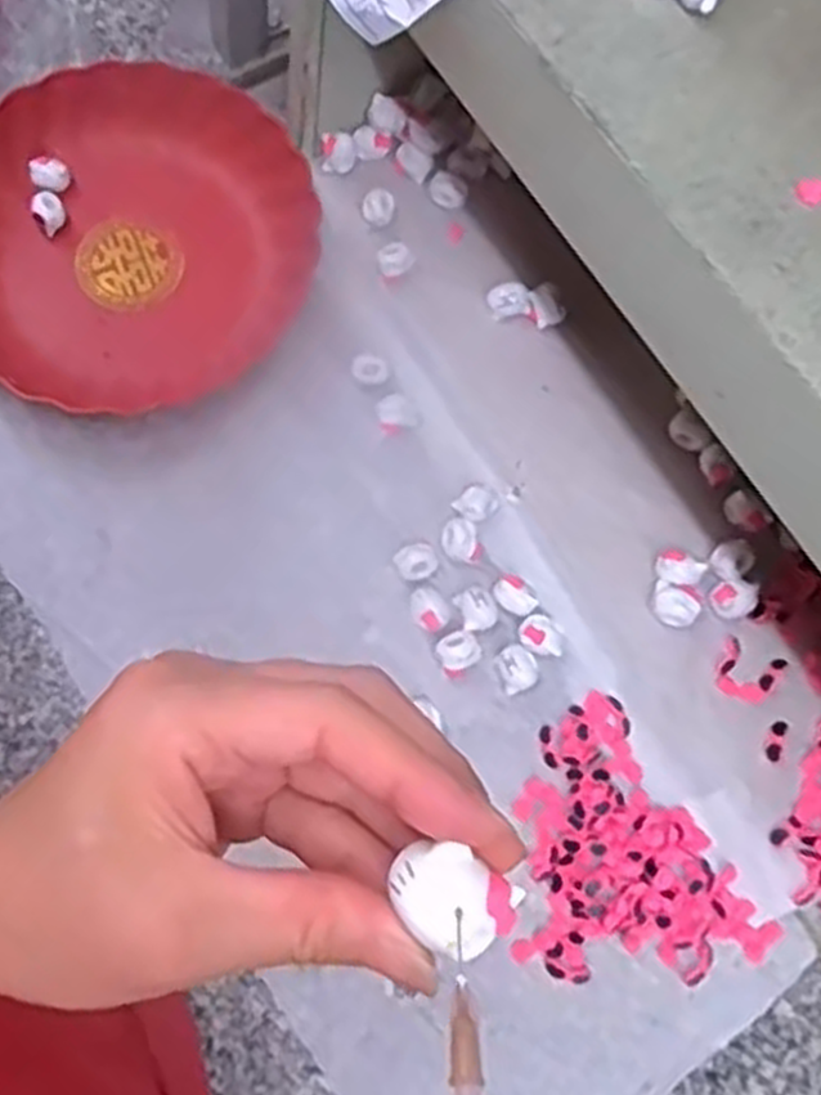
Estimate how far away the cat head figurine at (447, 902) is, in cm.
21.4
